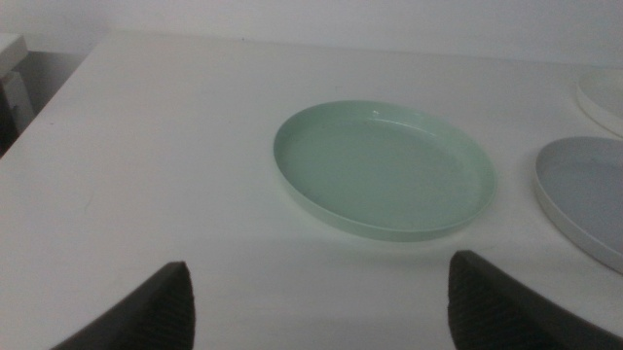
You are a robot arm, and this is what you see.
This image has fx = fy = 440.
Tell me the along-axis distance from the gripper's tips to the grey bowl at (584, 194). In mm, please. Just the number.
242
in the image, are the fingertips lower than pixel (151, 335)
No
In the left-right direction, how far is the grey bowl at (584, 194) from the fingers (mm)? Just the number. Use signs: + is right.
229
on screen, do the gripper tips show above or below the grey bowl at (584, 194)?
Below
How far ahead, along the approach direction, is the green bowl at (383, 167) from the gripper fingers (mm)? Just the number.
257
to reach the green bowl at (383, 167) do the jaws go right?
Yes
